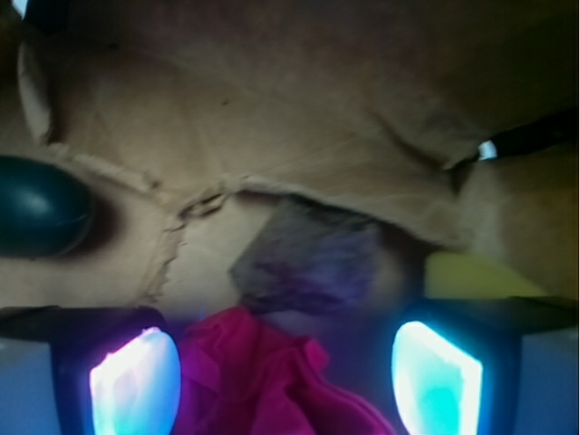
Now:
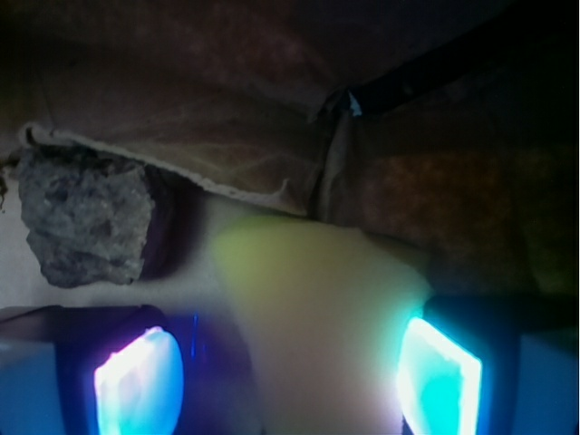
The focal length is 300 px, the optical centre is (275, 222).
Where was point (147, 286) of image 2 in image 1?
[318, 315]
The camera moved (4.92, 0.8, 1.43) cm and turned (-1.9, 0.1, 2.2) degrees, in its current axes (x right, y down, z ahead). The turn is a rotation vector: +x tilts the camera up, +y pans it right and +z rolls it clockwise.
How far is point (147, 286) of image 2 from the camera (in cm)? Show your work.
Same point in image 1: (318, 315)
Lens distortion: small
Without the rotation = (318, 315) rotated by (1.9, -0.1, -2.2) degrees = (320, 302)
Disparity in x = 320 - 147 = 173 px
Pixels from centre = 320 - 275 = 45 px
Depth = (focal length × move right - pixels from centre × move ahead) / disparity = (300 × 4.92 - 45 × 1.43) / 173 = (1476 - 64.35) / 173 = 1411.65 / 173 = 8.2 cm
